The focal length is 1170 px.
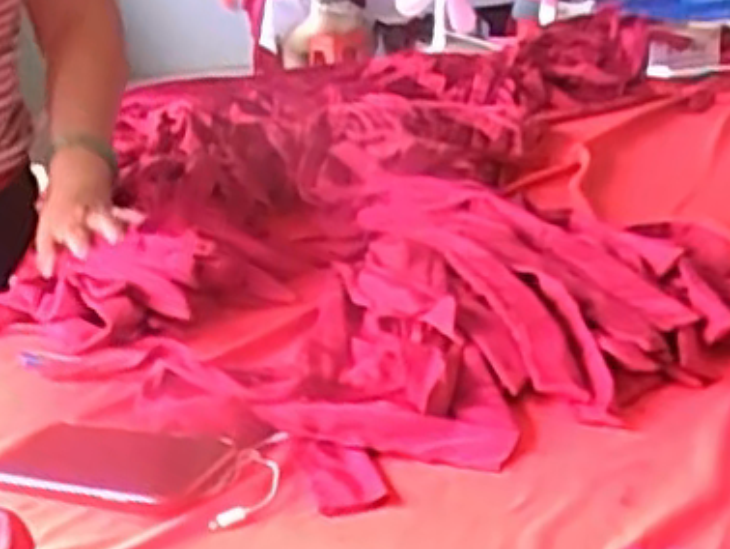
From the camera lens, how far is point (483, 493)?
0.71 metres

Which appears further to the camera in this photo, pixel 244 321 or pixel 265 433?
pixel 244 321

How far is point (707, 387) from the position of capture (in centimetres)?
84.2

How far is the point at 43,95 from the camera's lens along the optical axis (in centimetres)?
140.3

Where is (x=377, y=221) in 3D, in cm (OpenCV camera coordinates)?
(1.3, -5.4, 120.8)

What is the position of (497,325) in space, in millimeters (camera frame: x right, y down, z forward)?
(101, 39, 892)

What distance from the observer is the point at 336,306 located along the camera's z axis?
105.0cm

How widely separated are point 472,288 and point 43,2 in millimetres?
704

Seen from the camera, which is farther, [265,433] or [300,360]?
[300,360]

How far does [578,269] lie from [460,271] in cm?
11.4

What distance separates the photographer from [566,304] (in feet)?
3.03

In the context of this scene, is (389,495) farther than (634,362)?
No

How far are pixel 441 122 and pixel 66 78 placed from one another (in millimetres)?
806

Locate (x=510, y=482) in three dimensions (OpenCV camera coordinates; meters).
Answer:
(0.090, 0.129, 0.716)

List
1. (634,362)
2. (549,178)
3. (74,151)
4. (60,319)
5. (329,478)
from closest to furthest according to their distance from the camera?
(329,478) → (634,362) → (60,319) → (74,151) → (549,178)

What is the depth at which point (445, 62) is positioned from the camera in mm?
2692

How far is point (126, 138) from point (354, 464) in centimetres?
117.8

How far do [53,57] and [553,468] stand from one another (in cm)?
90.3

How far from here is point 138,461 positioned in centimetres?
76.5

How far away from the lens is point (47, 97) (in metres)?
1.40

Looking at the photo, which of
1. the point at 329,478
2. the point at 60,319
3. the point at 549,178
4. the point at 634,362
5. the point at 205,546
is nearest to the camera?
the point at 205,546

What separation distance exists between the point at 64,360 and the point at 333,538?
1.315 ft

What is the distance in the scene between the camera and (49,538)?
26.72 inches
